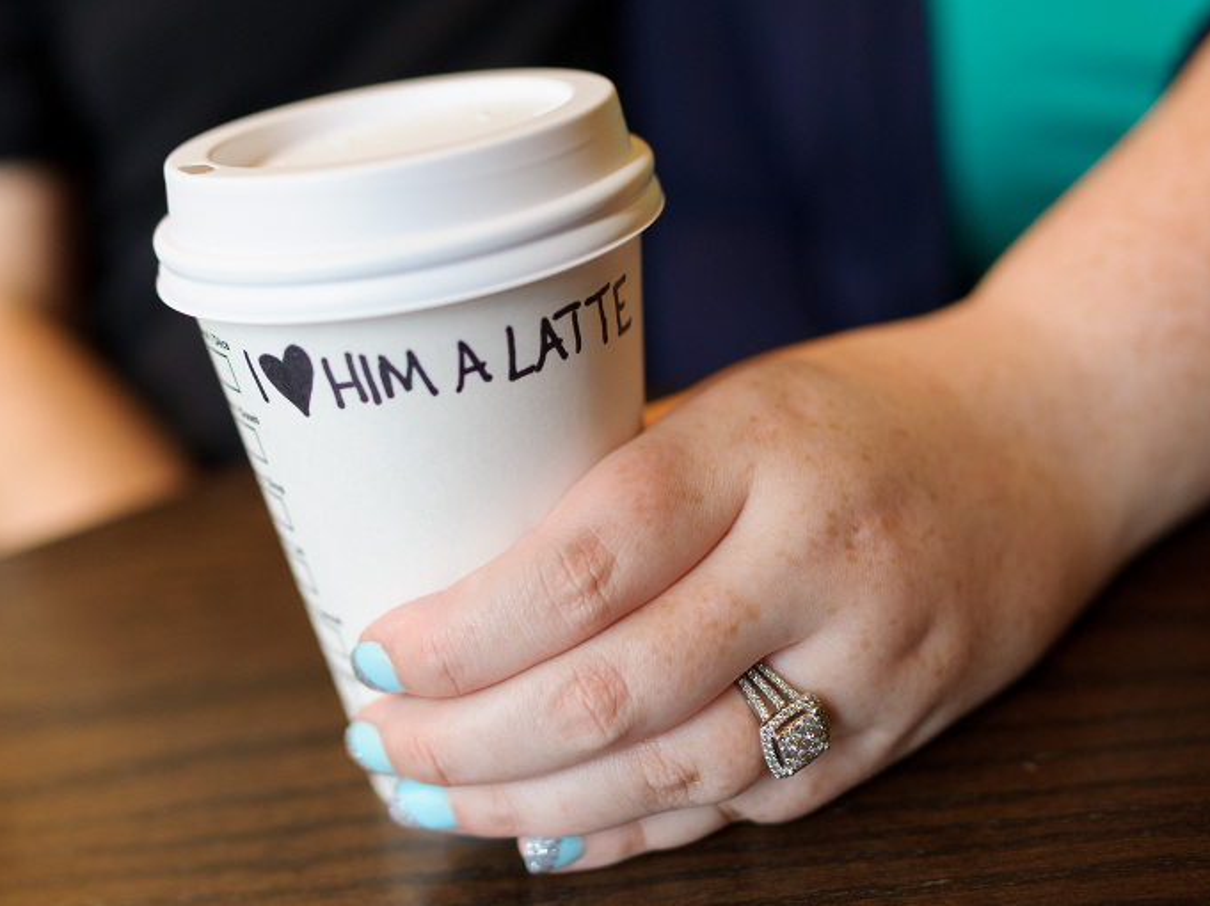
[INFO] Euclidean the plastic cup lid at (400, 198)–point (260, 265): 0.027 metres
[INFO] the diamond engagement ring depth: 0.268 metres
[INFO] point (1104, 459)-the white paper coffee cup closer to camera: The white paper coffee cup
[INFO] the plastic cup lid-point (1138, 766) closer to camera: The plastic cup lid
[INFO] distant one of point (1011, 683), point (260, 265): Point (1011, 683)
